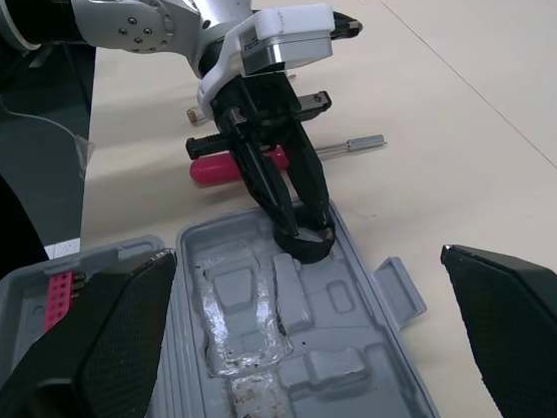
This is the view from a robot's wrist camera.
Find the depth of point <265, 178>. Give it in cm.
Looks like 27 centimeters.

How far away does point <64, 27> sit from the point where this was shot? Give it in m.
Depth: 0.27 meters.

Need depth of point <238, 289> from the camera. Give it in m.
Somewhere near 0.28 meters.

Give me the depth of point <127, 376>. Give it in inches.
Roughly 3 inches.

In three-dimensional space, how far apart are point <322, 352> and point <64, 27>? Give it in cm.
Around 28 centimeters, point to point.

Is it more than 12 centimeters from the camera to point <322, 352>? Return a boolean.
true

